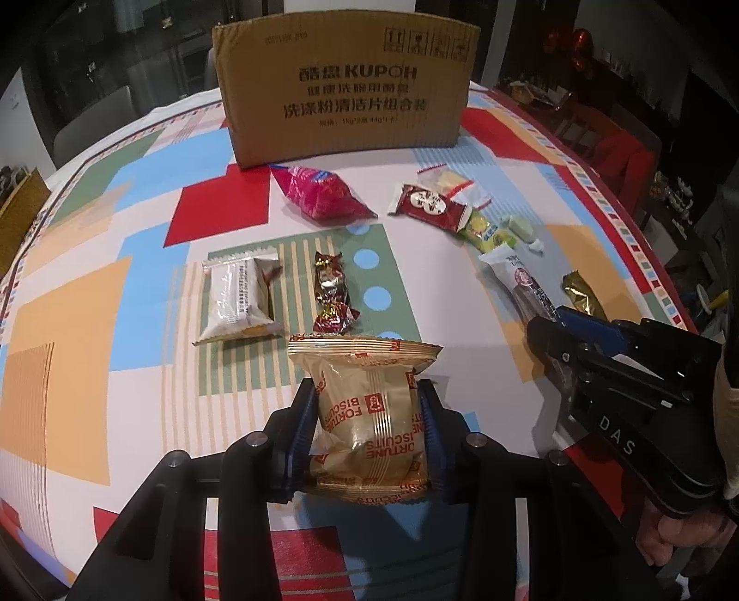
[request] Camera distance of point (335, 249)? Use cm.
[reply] About 19.2 cm.
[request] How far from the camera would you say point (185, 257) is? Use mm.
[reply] 186 mm from the camera.
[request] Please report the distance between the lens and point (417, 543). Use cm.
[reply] The camera is 10.5 cm from point (417, 543).
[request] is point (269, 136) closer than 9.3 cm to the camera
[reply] no
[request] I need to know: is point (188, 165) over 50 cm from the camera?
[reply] no
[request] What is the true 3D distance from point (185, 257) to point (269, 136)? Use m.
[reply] Close to 0.131 m.
